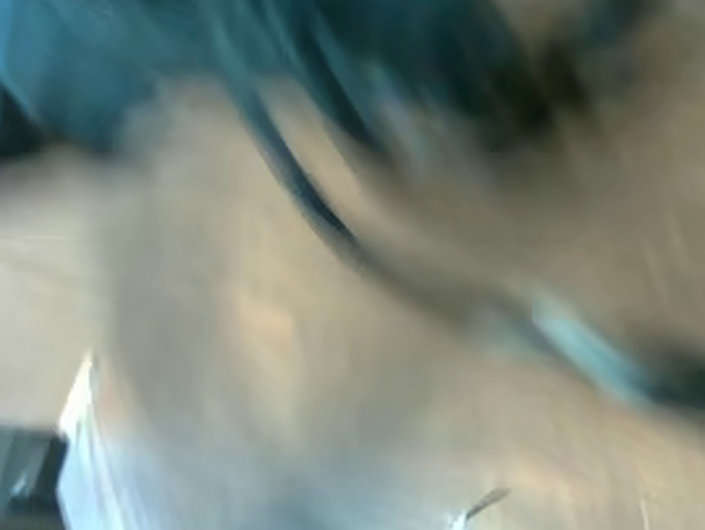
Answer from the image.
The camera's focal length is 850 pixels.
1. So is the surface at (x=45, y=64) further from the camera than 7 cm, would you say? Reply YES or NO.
YES
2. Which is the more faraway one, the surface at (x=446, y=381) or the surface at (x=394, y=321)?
surface at (x=394, y=321)
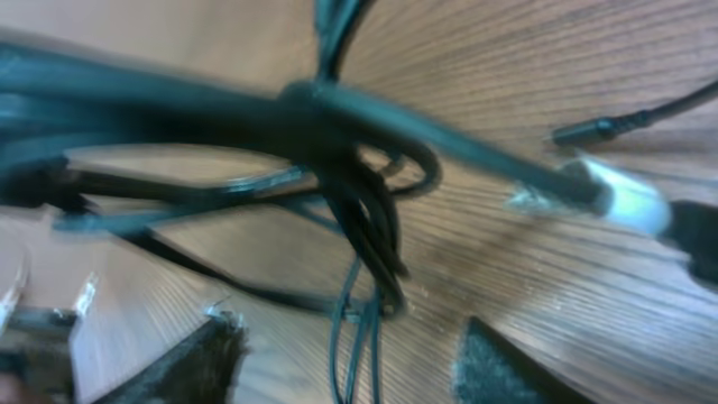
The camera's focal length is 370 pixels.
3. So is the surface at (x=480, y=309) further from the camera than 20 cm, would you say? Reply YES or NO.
NO
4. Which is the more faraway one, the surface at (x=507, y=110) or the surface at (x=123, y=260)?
surface at (x=123, y=260)
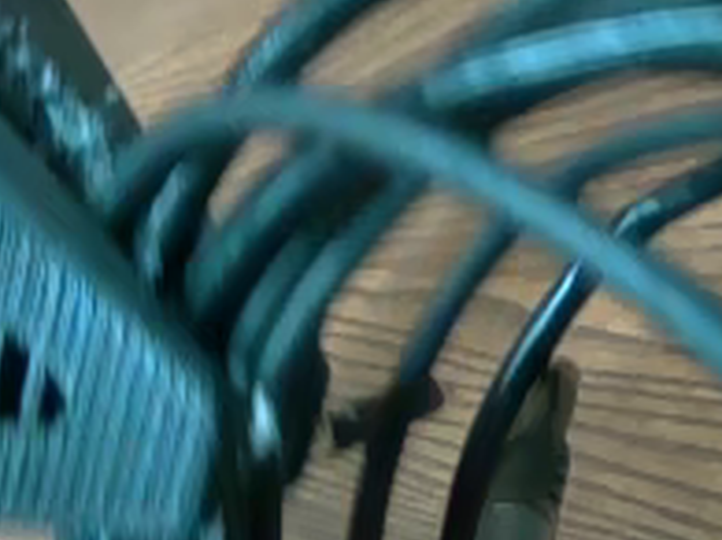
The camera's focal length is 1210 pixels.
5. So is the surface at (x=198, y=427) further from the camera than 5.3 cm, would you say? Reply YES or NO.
YES
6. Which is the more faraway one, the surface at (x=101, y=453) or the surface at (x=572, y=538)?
surface at (x=572, y=538)
